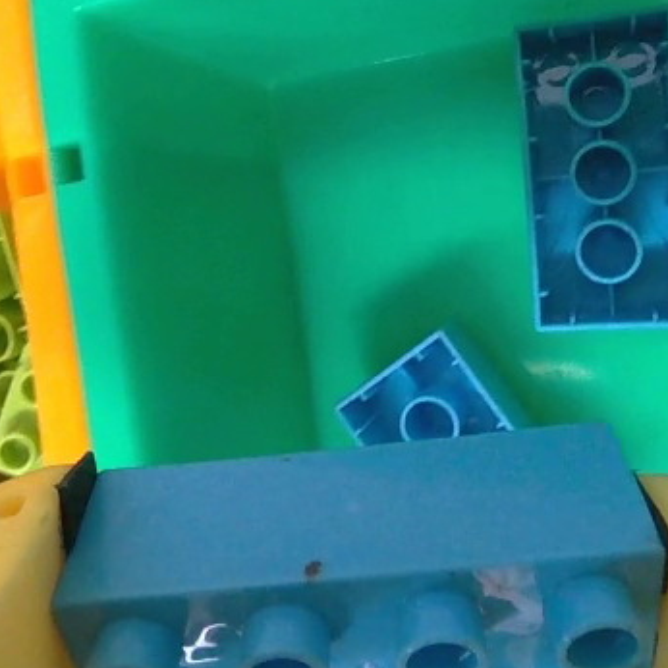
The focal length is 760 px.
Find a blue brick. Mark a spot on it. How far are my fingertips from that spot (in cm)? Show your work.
Where the fingertips would meet: at (364, 517), depth ≈ 9.3 cm
Blue brick: at (499, 555), depth ≈ 6.9 cm
Forward = object depth - fingertip depth = 6.9 - 9.3 = -2.4 cm
Right of the fingertips ≈ 1.2 cm
Down from the fingertips ≈ -0.6 cm
Total distance = sqrt(forward^2 + right^2 + down^2) = sqrt((-2.4)^2 + 1.2^2 + (-0.6)^2) = 2.7 cm
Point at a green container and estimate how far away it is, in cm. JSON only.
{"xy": [278, 85], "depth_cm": 19.8}
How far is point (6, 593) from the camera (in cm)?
6.2
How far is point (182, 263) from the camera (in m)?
0.148
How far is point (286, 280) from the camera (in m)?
0.195
